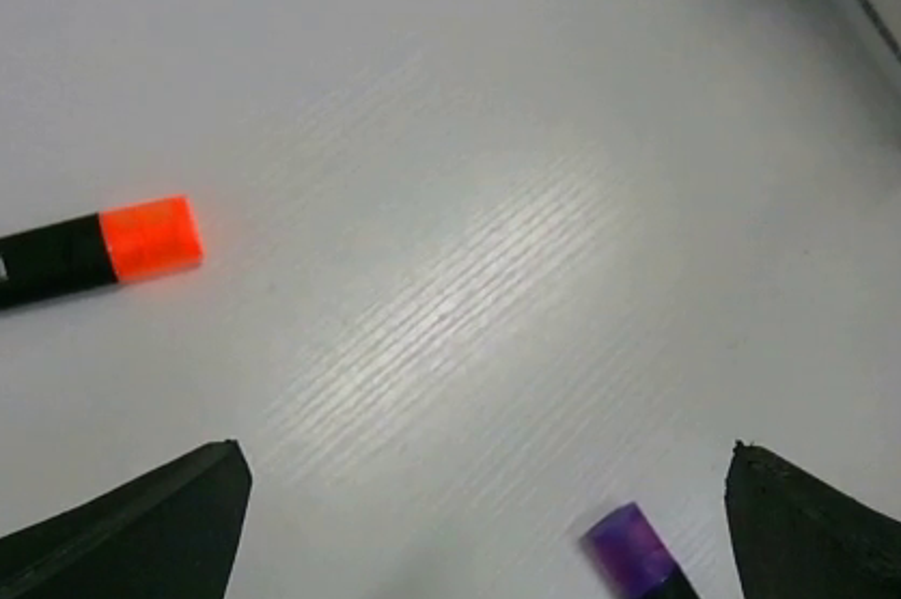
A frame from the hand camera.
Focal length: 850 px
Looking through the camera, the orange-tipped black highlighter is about 0.305 metres away.
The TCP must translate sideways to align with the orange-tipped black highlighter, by 0.163 metres to the left.
